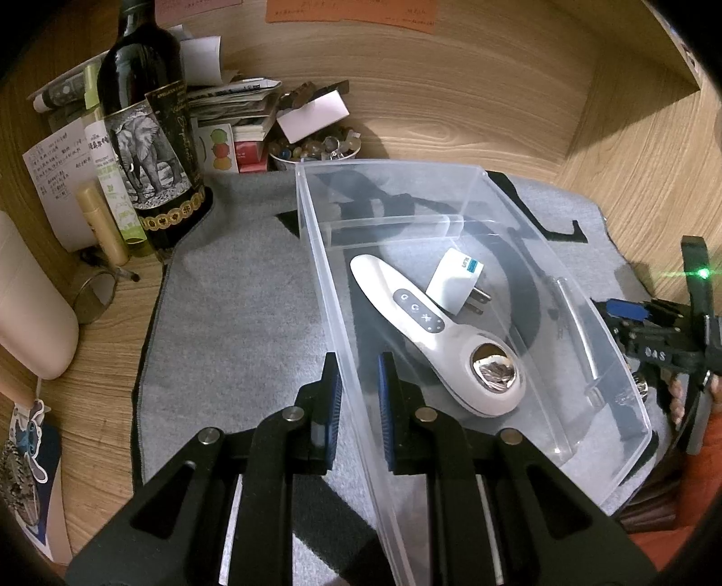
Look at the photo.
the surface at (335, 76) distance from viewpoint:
26.9 cm.
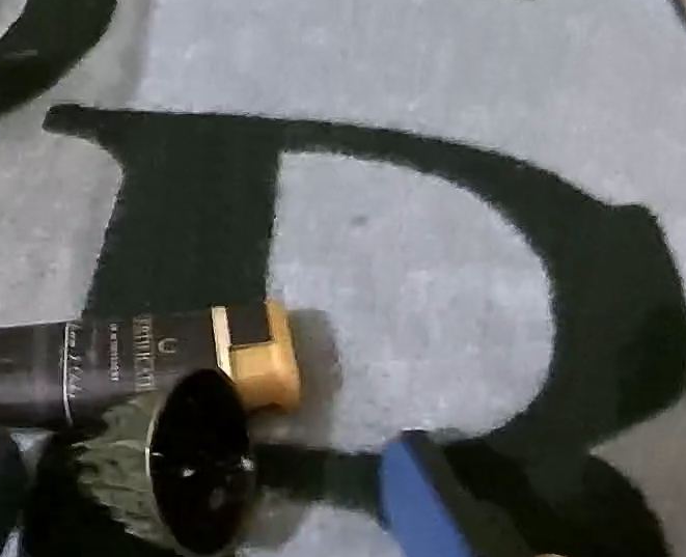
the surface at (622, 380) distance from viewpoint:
14.0 cm.
